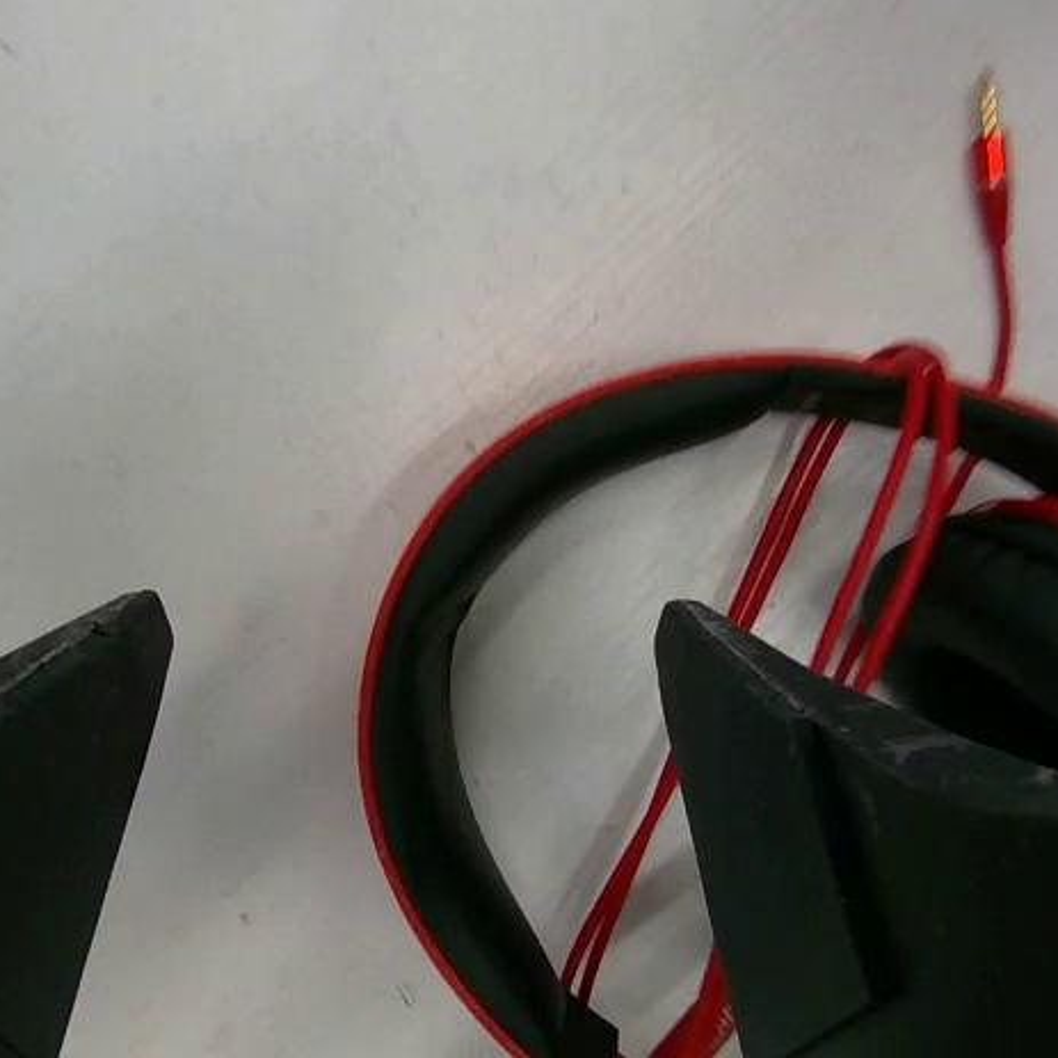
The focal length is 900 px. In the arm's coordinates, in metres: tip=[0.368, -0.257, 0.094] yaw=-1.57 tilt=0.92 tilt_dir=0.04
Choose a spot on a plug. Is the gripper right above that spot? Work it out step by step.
Plug: at (988, 154)
Where the gripper would land: (430, 601)
Gap right in the image ≈ 0.128 m
Gap up in the image ≈ 0.103 m
Image right, in the arm's axes = (cos(yaw), sin(yaw)) = (cos(-1.57), sin(-1.57)) = (0.001, -1.000)
Image up, in the arm's axes = (-sin(yaw), cos(yaw)) = (1.000, 0.001)
Move = gap right × image right + gap up × image up = 0.128 × (0.001, -1.000) + 0.103 × (1.000, 0.001) = (0.103, -0.128) m
Target = tip + move = (0.368, -0.257) + (0.103, -0.128) = (0.471, -0.385) m
Length of the move = √(0.103² + (-0.128)²) = 0.164 m
Lined up (within 0.02 m)? 0.164 ≥ 0.02, so no
